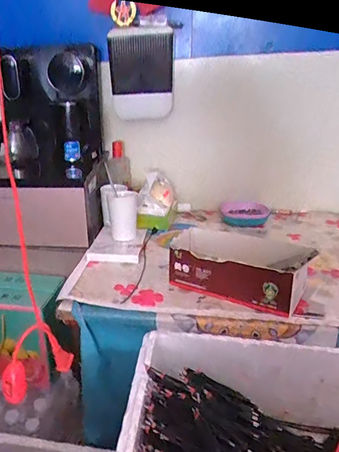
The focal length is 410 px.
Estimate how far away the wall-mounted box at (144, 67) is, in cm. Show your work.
Endpoints: (140, 26), (140, 120)
Physical span ≈ 24.7 cm
Apparent span = 120 − 26 = 94 px
Depth = focal length × physical span / apparent span = 410 × 24.7 / 94 = 107.7 cm
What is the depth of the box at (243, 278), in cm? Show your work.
Endpoints: (168, 249), (305, 283)
Physical span ≈ 29.5 cm
Apparent span = √((305 − 168)² + (283 − 249)²) = 141 px
Depth = focal length × physical span / apparent span = 410 × 29.5 / 141 = 85.8 cm
